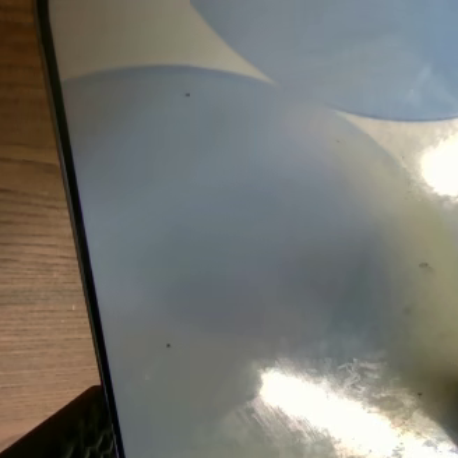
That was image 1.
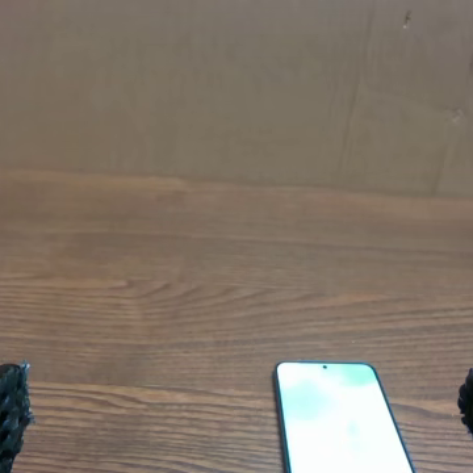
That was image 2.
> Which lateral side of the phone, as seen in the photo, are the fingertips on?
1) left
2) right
1
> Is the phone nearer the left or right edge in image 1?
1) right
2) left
1
